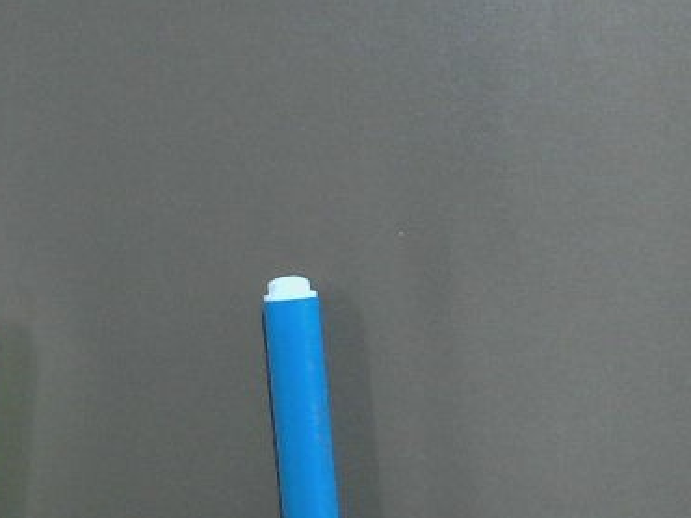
Distance of the spot at pixel (0, 266) from the lens (centimetres)? Return JSON. -> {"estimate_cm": 26.1}
how far apart the spot at pixel (578, 427) and the spot at pixel (476, 234)
Use centimetres. Return JSON. -> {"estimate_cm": 6.2}
How far away from the viewer does the spot at pixel (117, 162) sit (centimetres)? Return JSON. -> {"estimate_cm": 25.9}
